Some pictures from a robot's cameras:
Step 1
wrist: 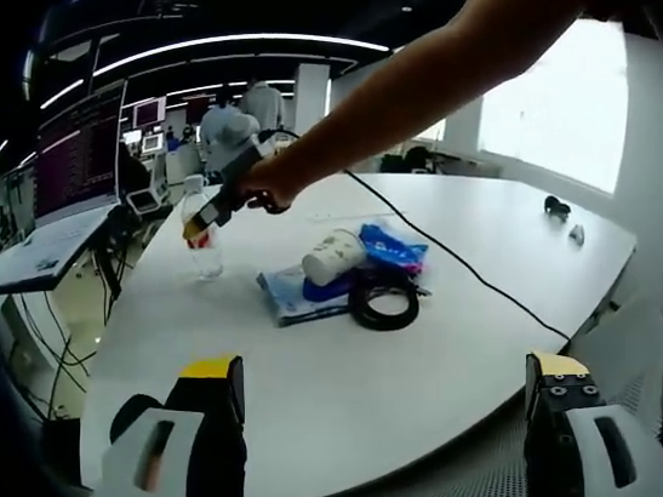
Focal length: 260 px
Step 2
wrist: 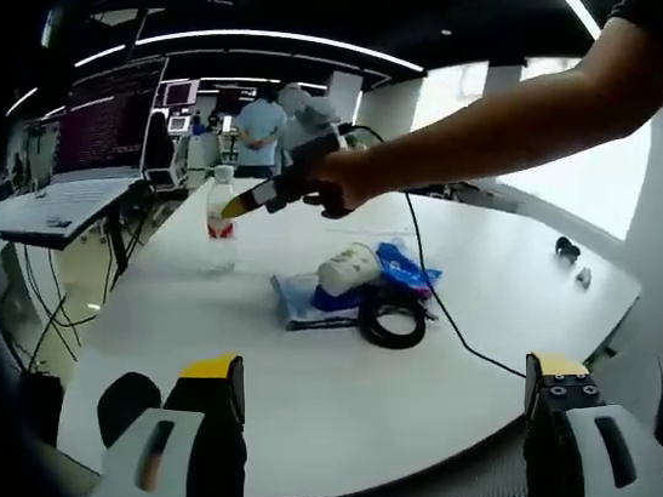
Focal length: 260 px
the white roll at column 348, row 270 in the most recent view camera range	37.1 centimetres
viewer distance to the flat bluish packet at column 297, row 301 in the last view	37.4 centimetres
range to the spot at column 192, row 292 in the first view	38.8 centimetres
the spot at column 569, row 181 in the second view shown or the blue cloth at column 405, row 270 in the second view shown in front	the blue cloth at column 405, row 270 in the second view shown
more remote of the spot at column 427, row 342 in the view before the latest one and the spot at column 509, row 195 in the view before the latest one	the spot at column 509, row 195 in the view before the latest one
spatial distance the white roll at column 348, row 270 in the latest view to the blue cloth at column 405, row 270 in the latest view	13.4 centimetres
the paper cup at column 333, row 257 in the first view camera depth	36.9 centimetres
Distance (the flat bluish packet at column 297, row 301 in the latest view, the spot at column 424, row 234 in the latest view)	53.5 centimetres
